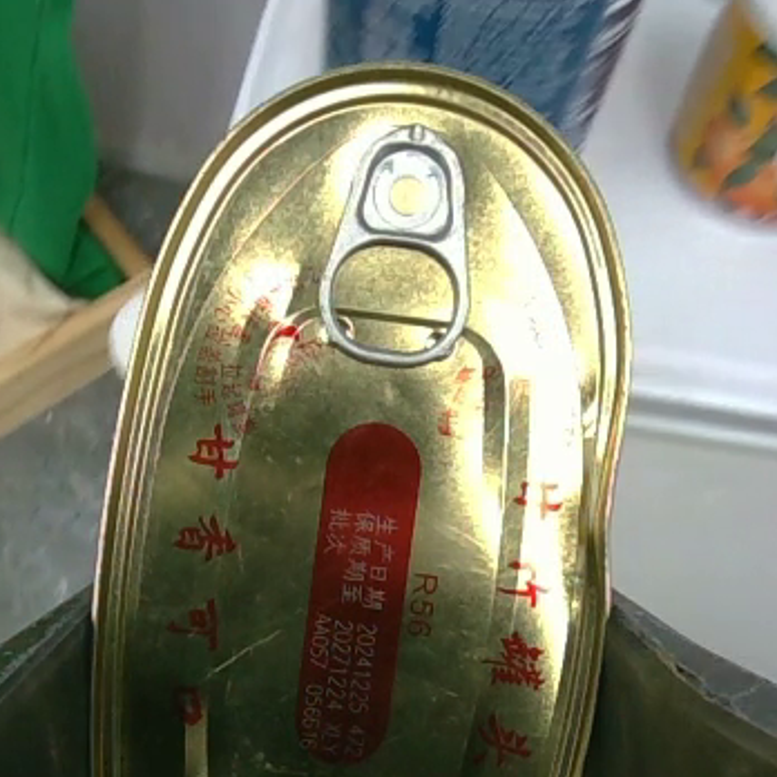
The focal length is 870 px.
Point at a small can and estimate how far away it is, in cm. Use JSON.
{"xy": [543, 34], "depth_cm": 20.0}
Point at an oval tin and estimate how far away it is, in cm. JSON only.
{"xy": [353, 588], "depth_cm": 12.2}
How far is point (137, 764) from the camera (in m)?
0.12
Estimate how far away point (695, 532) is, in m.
0.33
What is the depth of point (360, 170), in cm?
11.8
